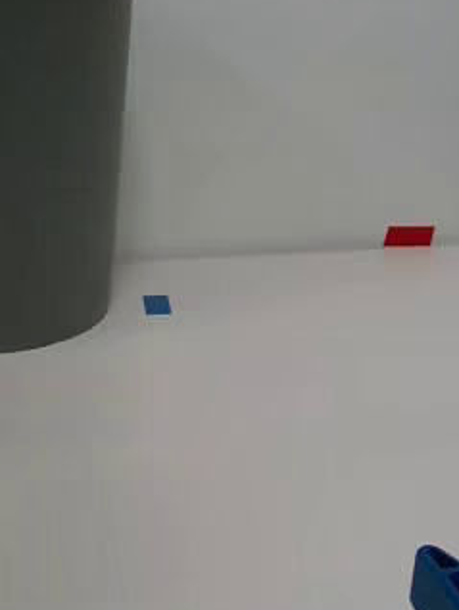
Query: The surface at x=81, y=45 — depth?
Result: 0.424 metres.
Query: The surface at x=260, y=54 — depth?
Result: 0.613 metres.
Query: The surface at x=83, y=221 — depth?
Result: 0.474 metres.
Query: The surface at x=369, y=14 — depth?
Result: 0.621 metres.
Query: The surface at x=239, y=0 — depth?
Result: 0.591 metres.
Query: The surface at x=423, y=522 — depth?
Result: 0.334 metres.
